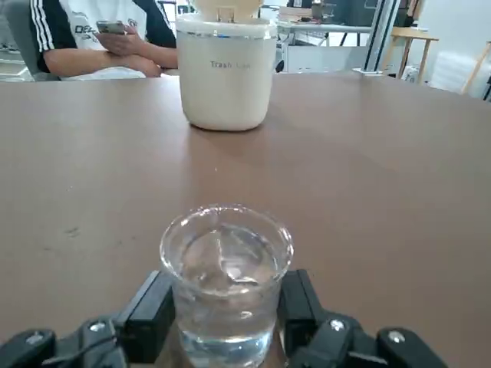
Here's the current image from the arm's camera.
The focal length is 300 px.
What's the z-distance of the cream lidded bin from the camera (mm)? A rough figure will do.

Close to 363 mm.

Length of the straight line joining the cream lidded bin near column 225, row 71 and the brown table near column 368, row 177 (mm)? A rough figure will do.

Best guess: 211 mm.

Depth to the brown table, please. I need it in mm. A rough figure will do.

About 335 mm from the camera.

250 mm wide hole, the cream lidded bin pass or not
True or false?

True.

